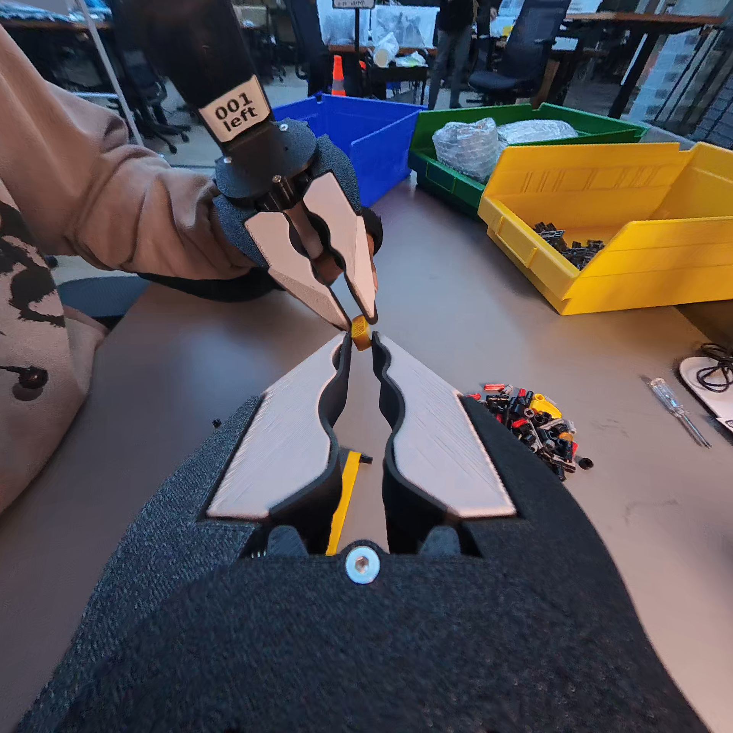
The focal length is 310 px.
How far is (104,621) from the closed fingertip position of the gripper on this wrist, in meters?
0.125

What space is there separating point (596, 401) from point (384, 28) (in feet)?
9.727

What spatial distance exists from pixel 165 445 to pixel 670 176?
0.679m

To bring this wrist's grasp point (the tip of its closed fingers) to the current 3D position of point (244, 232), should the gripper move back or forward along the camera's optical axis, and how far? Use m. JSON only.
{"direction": "forward", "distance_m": 0.041}

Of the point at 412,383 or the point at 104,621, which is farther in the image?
the point at 412,383

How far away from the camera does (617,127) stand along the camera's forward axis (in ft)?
1.606

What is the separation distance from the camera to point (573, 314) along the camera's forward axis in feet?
1.044

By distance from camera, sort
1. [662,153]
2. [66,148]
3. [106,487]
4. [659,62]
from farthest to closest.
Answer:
[659,62], [662,153], [66,148], [106,487]

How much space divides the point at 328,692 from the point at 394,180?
24.30 inches

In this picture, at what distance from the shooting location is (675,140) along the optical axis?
11.902 ft

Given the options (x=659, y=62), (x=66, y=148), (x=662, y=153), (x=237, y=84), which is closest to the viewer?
(x=237, y=84)

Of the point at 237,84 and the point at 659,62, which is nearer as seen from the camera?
the point at 237,84

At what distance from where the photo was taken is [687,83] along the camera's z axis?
3.805 metres

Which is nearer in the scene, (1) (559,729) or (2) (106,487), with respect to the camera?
(1) (559,729)

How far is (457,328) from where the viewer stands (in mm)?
304

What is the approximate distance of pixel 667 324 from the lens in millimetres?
315

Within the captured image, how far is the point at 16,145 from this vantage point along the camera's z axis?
0.246 m

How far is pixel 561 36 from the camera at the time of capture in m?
2.860

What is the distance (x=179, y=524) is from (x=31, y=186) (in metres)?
0.373

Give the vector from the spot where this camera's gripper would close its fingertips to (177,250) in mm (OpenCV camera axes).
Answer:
(-189, -102, 155)

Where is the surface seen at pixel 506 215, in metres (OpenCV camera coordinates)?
(0.165, -0.178, 0.362)

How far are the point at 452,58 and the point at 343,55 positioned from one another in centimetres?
137.4

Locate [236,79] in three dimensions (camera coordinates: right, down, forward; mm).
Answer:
(-72, -160, 172)

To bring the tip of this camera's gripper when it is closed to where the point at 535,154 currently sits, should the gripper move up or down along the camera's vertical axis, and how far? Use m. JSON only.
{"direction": "up", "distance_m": 0.247}

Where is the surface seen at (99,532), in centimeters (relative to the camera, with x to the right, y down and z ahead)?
(-15.5, 9.6, 17.8)

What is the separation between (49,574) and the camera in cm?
16.4

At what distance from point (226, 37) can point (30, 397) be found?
239mm
